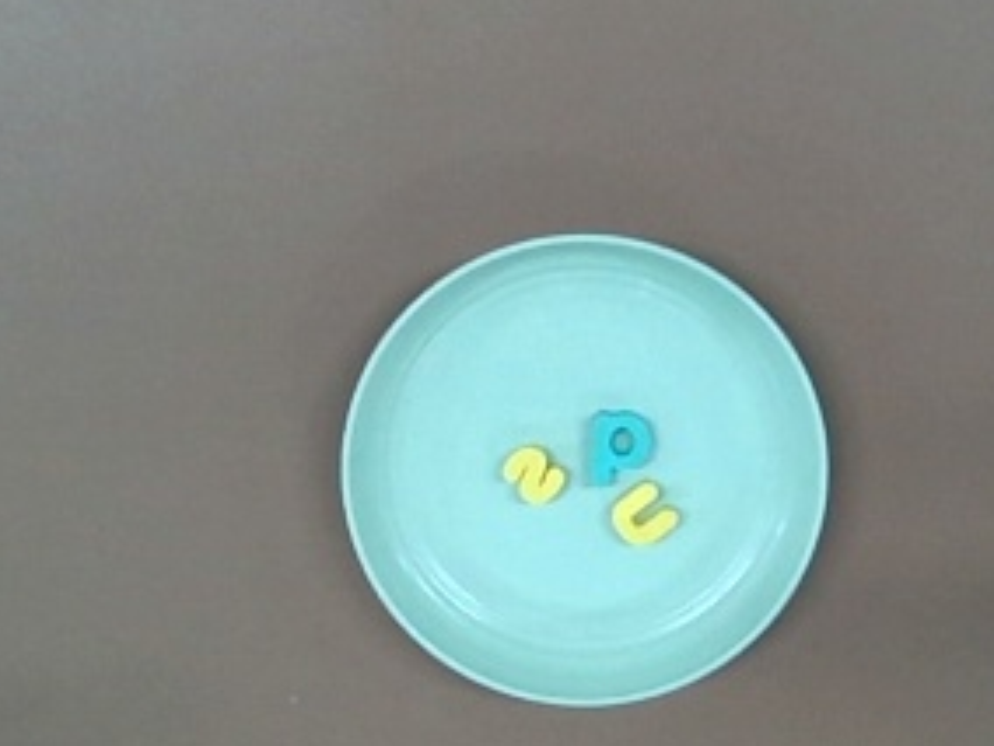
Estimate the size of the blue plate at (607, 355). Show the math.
Actual span ≈ 19.8 cm
Opposite edges: (344, 471), (827, 471)
Span in pixels = 827 − 344 = 483 px
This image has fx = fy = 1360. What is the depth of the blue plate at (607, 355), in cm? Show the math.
Distance from the camera = focal length × actual span ÷ span in pixels = 1360 × 19.8 ÷ 483 = 55.8 cm
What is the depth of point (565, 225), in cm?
56.0
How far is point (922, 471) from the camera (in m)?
0.578
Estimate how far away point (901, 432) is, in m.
0.575
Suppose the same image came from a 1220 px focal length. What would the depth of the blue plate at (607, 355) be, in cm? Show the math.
Distance from the camera = focal length × actual span ÷ span in pixels = 1220 × 19.8 ÷ 483 = 50.0 cm
